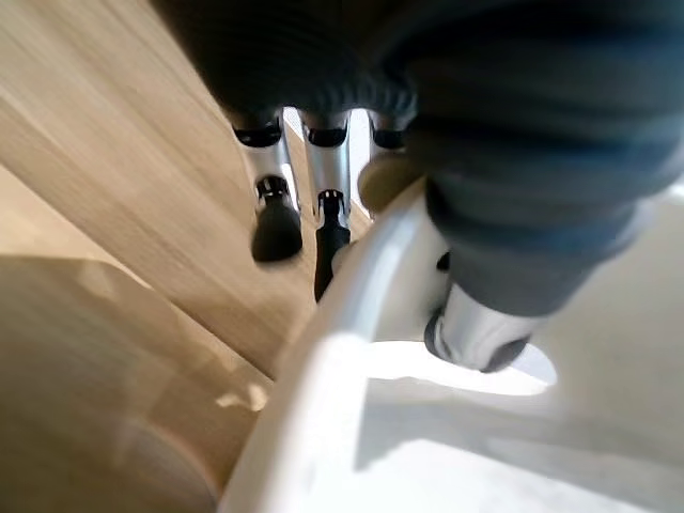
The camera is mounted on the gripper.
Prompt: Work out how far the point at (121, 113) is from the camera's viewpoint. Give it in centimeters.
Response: approx. 7.5 centimeters

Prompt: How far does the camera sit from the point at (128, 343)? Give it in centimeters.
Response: approx. 7.9 centimeters

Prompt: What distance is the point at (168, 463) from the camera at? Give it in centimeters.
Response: approx. 8.3 centimeters

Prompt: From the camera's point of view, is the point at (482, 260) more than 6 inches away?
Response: no

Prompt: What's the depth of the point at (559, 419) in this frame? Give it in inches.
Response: approx. 6.4 inches

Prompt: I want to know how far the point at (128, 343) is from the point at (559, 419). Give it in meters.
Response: approx. 0.190 meters

